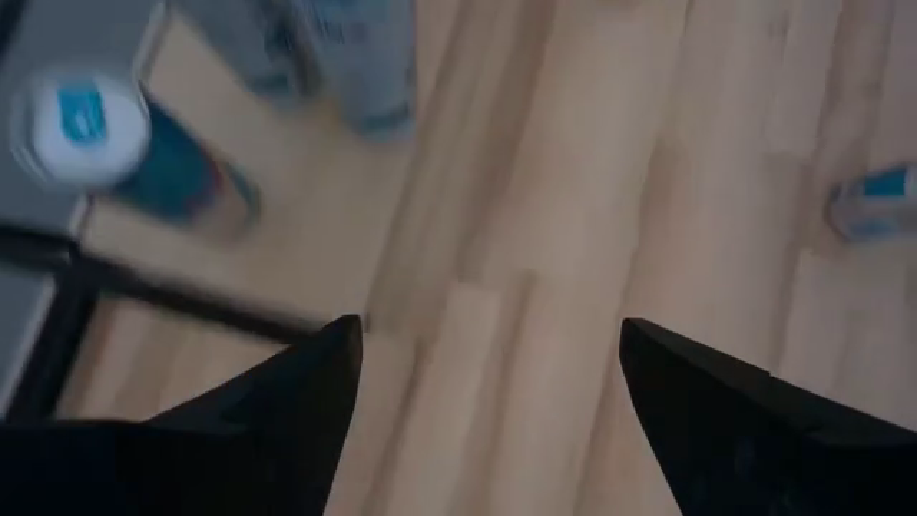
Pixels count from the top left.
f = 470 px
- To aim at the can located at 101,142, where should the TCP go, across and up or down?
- Needs 153 mm to the left and 38 mm up to point at the can located at 101,142.
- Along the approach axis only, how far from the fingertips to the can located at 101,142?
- Estimated 90 mm.
